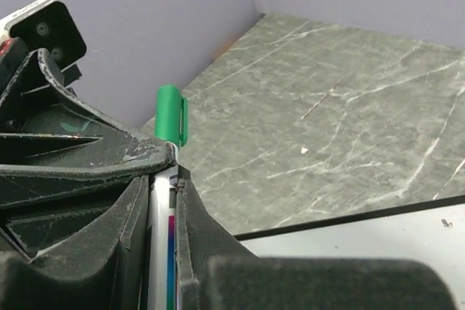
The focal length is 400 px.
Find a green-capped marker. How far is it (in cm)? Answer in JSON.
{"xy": [170, 102], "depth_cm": 18.5}
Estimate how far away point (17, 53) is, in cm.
21.0
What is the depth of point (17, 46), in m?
0.211
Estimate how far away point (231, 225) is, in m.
0.569
